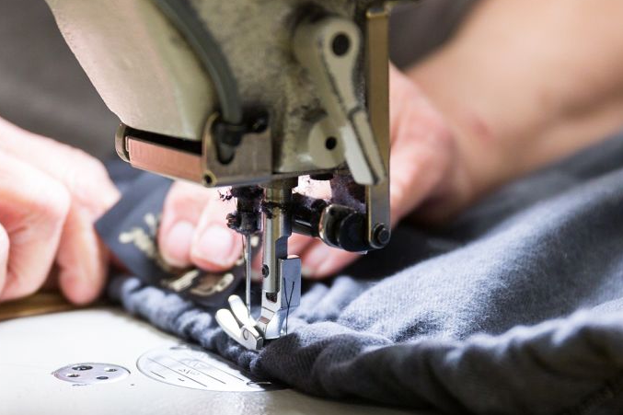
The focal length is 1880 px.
Q: Estimate the distance between the camera and the metal lever @ (339, 92). A rough figure will do. Don't use digits.
A: Fifty-two centimetres
Q: the point at (142, 233) or the metal presser foot @ (272, 279) nearer to camera
A: The metal presser foot @ (272, 279)
Q: More than 100 centimetres between the camera and the black cable @ (163, 2)? Reply YES or NO.
A: NO
Q: What distance separates the black cable @ (163, 2) from the point at (291, 100)? A rough figure will do. Don't use digits.
A: Five centimetres
Q: How far is the point at (291, 100) from where the picture was taken? A rough figure will do. Don't use digits.
A: Fifty-two centimetres
Q: Find out if the sewing machine needle @ (247, 270) is farther than 100 centimetres from the camera
Reply YES or NO.
A: NO
Q: The sewing machine needle @ (247, 270) is how far from the metal lever @ (339, 92)? A rough figure will do. Don't use digits.
A: Seven centimetres
